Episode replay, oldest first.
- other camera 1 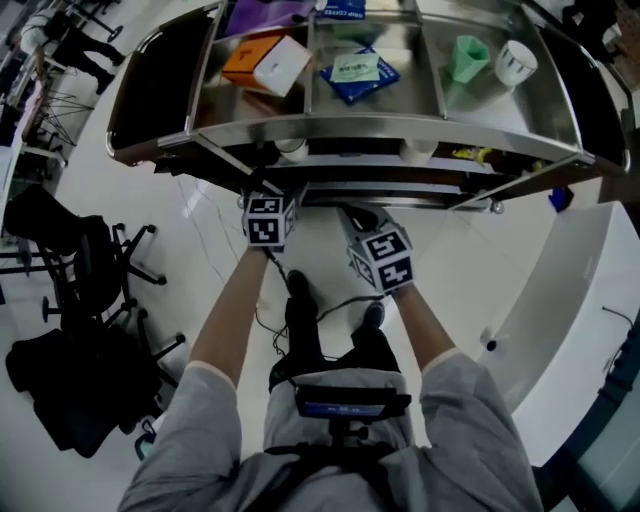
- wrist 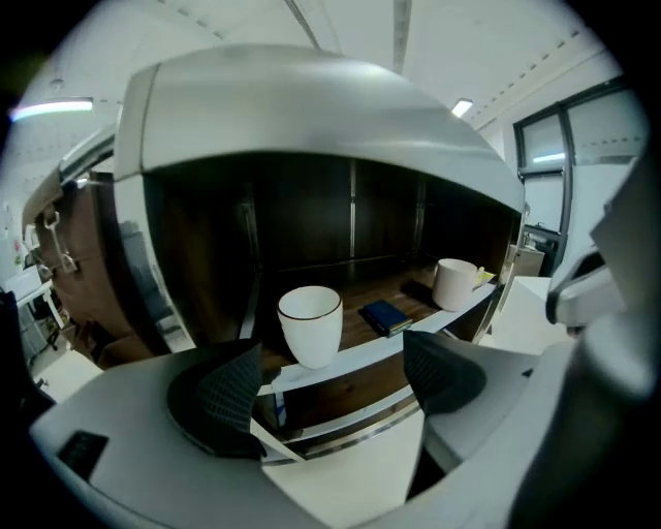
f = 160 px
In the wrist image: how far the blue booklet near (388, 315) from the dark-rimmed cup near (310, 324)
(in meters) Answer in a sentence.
Between the blue booklet near (388, 315) and the dark-rimmed cup near (310, 324), the distance is 0.165 meters.

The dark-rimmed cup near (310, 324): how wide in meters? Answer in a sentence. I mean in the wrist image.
The real-world width of the dark-rimmed cup near (310, 324) is close to 0.071 meters.

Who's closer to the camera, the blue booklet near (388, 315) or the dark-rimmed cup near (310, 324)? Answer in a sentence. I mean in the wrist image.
Depth-wise, of the blue booklet near (388, 315) and the dark-rimmed cup near (310, 324), the nearer is the dark-rimmed cup.

